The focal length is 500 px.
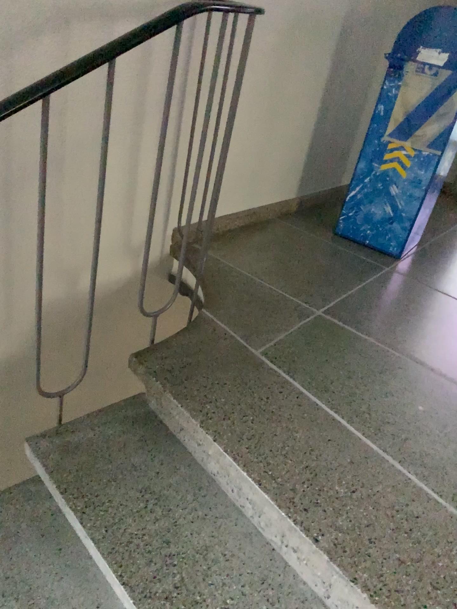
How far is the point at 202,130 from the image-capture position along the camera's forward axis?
138 centimetres

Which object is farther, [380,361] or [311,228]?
[311,228]

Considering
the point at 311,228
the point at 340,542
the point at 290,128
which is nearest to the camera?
the point at 340,542

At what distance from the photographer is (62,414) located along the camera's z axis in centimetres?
210

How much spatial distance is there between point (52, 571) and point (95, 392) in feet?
3.29

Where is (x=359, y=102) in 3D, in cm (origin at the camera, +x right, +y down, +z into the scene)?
(77, -114, 295)

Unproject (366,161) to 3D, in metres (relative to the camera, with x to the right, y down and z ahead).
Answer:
(0.68, -0.66, 2.46)

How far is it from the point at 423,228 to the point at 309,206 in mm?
652

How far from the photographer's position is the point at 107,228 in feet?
6.14

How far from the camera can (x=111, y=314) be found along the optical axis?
6.93 feet

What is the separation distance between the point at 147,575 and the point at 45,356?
1.02 metres

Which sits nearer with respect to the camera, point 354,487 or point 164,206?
point 354,487

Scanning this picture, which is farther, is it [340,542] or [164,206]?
[164,206]

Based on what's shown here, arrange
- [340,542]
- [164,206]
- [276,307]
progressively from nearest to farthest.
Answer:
[340,542], [276,307], [164,206]

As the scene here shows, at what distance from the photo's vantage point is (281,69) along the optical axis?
7.33 ft

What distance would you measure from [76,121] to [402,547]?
145cm

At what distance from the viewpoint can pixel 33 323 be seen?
1.73 meters

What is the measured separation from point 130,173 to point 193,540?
1.23 m

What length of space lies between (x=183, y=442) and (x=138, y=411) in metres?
0.19

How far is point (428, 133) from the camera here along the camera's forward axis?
2250 millimetres

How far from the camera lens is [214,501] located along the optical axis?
1283 millimetres

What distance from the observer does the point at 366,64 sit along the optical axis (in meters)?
2.80

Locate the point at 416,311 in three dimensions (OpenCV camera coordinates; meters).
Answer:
(0.76, 0.06, 2.04)
